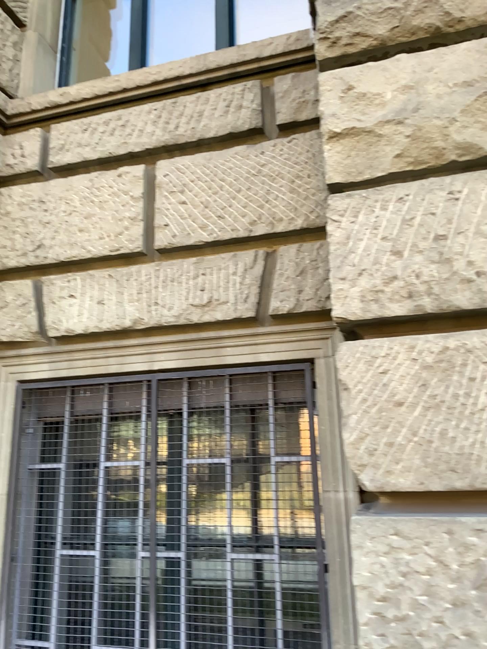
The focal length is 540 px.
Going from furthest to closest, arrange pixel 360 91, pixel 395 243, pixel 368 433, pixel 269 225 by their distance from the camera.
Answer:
pixel 269 225, pixel 360 91, pixel 395 243, pixel 368 433

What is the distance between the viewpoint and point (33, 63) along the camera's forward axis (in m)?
3.06

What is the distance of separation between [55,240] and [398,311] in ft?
5.51

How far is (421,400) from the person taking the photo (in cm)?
155

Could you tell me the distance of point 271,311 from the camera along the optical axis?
7.19 ft

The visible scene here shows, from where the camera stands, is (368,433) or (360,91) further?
(360,91)

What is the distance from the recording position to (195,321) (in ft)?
7.43

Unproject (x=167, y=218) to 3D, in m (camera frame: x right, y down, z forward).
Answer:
(-0.34, -0.45, 2.41)

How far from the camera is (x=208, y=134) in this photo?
245 centimetres

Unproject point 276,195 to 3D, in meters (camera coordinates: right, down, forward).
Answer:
(0.14, -0.52, 2.28)

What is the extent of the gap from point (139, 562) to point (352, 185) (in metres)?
1.69

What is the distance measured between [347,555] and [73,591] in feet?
4.20

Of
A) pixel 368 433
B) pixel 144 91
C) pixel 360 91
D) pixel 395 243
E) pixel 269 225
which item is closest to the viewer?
pixel 368 433

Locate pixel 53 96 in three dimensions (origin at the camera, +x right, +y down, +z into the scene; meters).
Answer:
(-0.98, -1.15, 2.78)

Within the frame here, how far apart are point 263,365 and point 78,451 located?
929mm

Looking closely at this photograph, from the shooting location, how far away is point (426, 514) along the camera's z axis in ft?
4.83

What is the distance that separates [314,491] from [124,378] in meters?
0.96

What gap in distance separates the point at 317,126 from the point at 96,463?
69.3 inches

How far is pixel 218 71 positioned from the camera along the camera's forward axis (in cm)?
251

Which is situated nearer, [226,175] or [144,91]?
[226,175]

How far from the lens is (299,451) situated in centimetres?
211

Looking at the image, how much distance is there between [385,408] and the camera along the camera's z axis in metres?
1.57

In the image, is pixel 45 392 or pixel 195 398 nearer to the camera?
pixel 195 398
